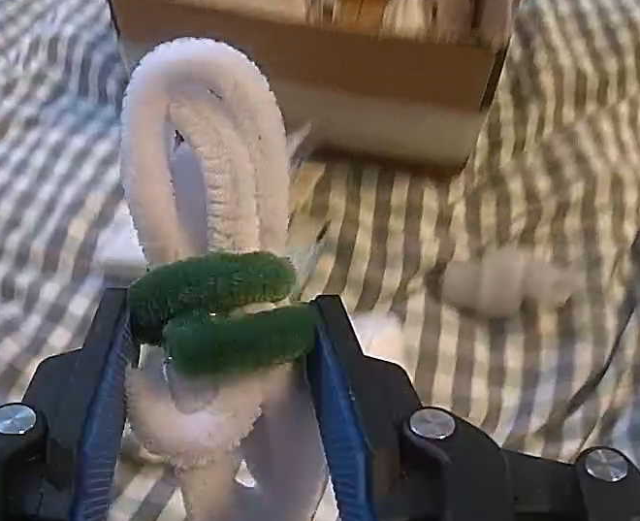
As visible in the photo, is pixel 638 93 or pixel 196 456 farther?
pixel 638 93

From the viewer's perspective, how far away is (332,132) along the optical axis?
33.2 centimetres

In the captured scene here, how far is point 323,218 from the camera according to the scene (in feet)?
1.03

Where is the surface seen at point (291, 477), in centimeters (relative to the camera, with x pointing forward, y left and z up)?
(11.8, 0.5, -4.5)

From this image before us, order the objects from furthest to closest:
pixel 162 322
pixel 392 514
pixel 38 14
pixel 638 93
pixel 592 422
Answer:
pixel 38 14 > pixel 638 93 > pixel 592 422 > pixel 162 322 > pixel 392 514

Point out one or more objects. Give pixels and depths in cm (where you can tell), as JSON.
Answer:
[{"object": "open cardboard box", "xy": [302, 75], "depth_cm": 29.9}, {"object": "green band", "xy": [213, 284]}]

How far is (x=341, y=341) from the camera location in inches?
4.03

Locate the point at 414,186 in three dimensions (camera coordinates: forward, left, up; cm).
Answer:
(33.9, -5.5, 4.1)

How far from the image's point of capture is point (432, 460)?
0.07 meters

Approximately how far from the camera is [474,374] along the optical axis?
0.28 meters

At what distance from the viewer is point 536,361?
279 mm

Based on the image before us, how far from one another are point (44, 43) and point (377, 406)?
0.41 meters

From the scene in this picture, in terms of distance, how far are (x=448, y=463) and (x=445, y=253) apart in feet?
0.79

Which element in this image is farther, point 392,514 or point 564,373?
point 564,373

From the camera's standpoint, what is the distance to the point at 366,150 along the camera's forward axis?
13.45 inches

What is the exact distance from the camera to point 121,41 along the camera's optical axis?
311mm

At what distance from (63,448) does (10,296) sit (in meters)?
0.24

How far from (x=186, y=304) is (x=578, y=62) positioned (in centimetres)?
37.8
